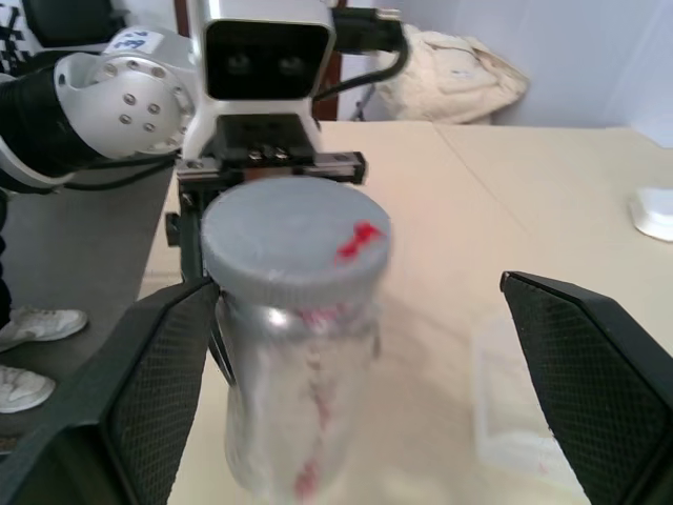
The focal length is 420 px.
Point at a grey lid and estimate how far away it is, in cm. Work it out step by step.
Position in the image: (277, 236)
Edges: (202, 242), (390, 242)
Apparent span = 390 - 202 = 188 px
True span ≈ 4.3 cm
Depth = focal length * true span / apparent span = 420 * 4.3 / 188 = 9.6 cm
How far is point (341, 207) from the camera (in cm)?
10.7
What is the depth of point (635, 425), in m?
0.061
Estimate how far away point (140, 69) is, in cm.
21.2
